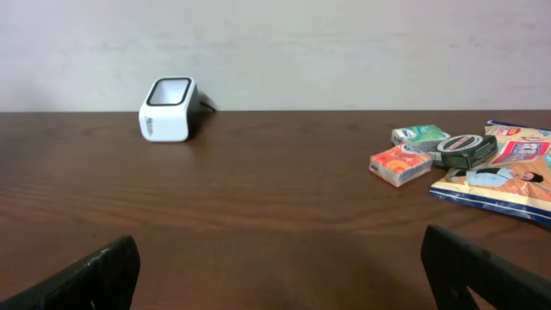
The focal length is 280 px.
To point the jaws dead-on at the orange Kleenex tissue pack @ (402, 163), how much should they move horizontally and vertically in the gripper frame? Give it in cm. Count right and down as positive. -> 17.4, 9.7
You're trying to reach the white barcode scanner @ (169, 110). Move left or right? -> left
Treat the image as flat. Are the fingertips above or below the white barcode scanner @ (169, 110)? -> below
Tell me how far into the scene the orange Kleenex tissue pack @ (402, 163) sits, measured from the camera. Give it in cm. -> 37.8
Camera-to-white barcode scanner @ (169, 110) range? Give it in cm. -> 48.3
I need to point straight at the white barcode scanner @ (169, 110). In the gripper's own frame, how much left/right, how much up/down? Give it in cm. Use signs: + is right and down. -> -18.3, 6.1
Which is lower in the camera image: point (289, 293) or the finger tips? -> point (289, 293)
